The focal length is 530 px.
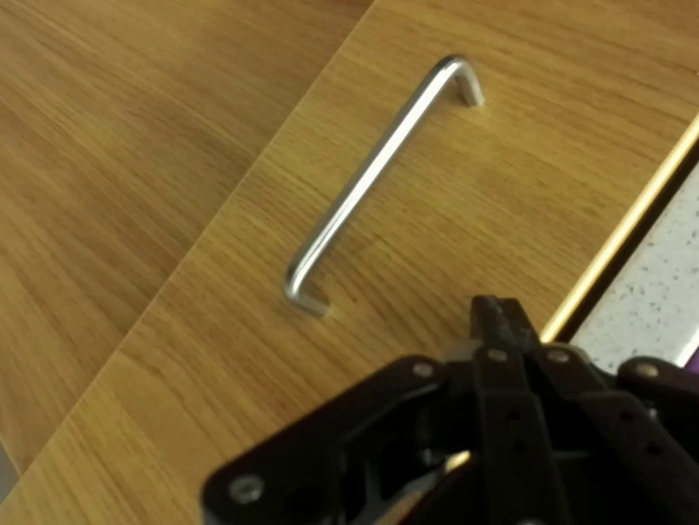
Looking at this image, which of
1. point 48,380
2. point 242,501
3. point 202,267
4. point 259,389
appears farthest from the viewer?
point 48,380

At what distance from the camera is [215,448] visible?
21.5 cm

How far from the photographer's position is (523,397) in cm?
10.1

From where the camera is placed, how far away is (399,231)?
20.5 centimetres

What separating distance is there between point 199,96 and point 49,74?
15.7 centimetres

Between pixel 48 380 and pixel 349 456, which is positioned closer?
pixel 349 456

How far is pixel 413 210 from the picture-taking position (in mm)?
205

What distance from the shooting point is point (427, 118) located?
8.41 inches

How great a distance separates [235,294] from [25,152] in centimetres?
25.3

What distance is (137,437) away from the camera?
0.234 metres

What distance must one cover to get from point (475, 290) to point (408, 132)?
6.0 centimetres

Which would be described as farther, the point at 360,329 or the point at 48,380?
the point at 48,380

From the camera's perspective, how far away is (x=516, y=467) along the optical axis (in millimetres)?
81

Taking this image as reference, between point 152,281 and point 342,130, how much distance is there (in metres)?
0.140

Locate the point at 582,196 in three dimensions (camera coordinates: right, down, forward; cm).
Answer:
(8.0, -2.3, 17.7)

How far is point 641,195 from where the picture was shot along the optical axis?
169mm

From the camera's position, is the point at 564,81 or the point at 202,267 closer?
the point at 564,81

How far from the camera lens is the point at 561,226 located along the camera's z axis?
178 millimetres

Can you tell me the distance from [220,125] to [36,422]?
19.0 cm

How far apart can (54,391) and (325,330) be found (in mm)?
185

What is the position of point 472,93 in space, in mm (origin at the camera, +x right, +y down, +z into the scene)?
(46, -64, 199)

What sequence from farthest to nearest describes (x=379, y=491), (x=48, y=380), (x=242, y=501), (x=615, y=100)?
1. (x=48, y=380)
2. (x=615, y=100)
3. (x=379, y=491)
4. (x=242, y=501)

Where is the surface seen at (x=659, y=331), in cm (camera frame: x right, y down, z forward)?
(10.1, 2.2, 16.6)
